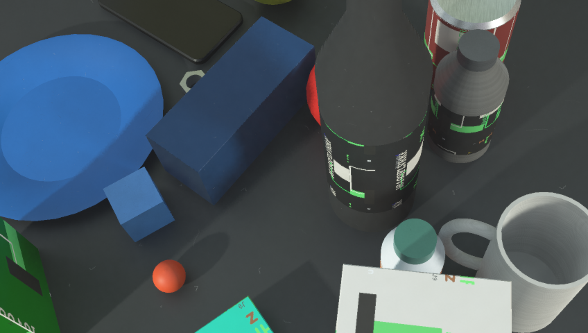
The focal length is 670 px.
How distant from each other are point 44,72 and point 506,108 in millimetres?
459

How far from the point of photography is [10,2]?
750 millimetres

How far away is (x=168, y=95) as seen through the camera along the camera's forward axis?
67.0 centimetres

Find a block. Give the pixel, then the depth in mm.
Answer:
(234, 109), 576 mm

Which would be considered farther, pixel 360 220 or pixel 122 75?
pixel 122 75

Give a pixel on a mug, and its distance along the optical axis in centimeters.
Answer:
(535, 250), 54.2 centimeters

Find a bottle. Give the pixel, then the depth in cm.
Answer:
(467, 98), 52.0 cm

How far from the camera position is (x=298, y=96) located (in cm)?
62.9

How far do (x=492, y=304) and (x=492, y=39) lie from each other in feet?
0.696

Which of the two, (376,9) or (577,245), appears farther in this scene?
(577,245)

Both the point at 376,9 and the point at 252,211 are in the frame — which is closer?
the point at 376,9

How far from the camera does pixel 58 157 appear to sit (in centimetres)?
64.3

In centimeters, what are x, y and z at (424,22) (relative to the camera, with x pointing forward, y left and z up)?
(68.2, -13.1, 14.5)

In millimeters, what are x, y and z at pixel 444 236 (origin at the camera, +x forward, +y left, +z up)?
(500, -112, -52)

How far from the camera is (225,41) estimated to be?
2.269ft

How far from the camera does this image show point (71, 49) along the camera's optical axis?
69.3 cm

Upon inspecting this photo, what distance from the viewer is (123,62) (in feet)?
2.226

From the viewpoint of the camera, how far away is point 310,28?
2.269ft

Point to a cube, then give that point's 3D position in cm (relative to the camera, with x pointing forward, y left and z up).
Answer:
(139,205), at (57.0, 13.1, -3.3)

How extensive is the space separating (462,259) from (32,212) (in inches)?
14.84

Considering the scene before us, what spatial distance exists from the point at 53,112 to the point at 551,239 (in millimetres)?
474
